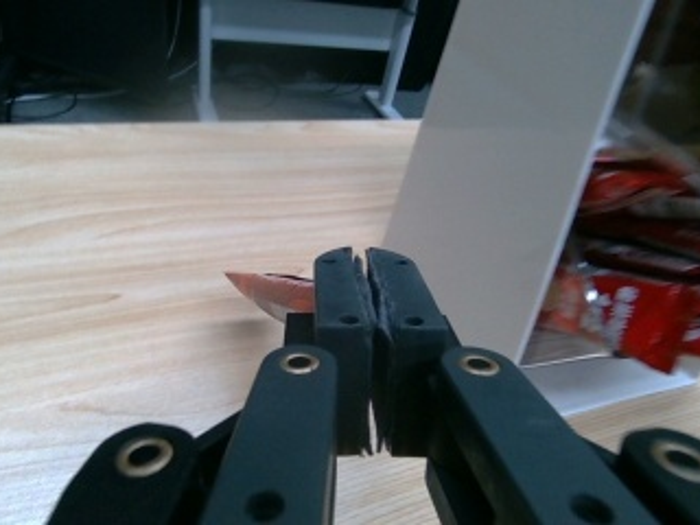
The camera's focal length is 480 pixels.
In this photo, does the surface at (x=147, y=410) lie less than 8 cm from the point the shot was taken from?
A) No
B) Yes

A

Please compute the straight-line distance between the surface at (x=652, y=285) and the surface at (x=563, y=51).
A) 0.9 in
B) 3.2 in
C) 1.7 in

B

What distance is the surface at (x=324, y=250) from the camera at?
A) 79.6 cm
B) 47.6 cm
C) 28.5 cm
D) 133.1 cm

C

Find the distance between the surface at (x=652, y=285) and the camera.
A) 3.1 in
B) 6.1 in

B

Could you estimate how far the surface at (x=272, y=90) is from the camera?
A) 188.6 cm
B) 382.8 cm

A

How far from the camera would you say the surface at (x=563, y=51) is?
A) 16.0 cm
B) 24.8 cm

A

